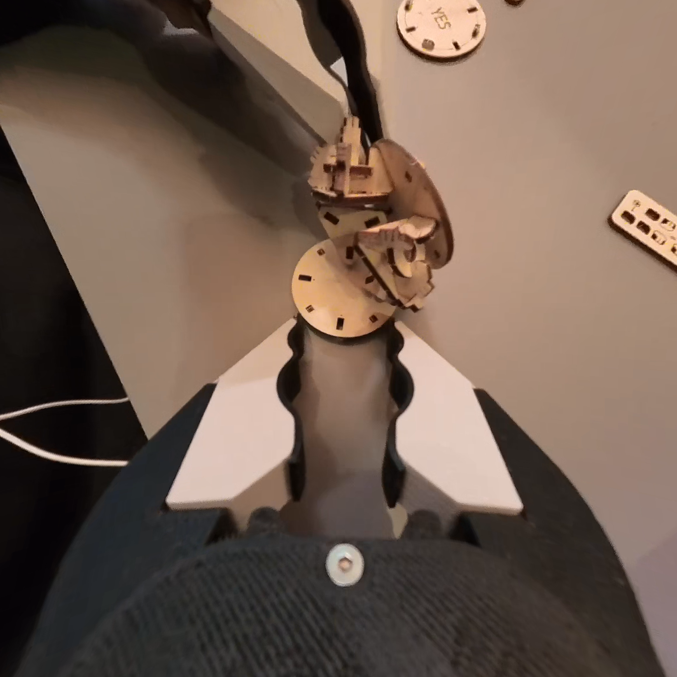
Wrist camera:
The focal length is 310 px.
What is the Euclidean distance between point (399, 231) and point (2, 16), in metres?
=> Somewhere around 0.269 metres.
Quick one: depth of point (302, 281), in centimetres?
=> That's 15.4 centimetres.
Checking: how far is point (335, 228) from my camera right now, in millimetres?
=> It's roughly 131 millimetres from the lens.
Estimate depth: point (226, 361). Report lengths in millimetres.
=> That's 154 millimetres.
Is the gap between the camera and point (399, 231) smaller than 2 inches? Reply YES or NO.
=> NO
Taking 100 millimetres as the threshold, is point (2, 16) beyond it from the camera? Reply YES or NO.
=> YES
